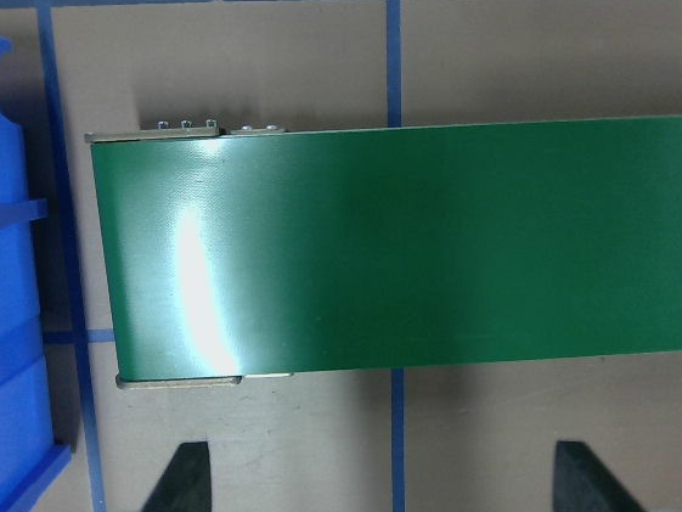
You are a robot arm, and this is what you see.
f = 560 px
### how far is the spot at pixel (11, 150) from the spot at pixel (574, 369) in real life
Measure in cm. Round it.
44

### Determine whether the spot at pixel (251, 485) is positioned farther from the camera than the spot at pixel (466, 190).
yes

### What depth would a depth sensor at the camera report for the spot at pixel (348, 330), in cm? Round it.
36

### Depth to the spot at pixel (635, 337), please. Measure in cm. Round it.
36

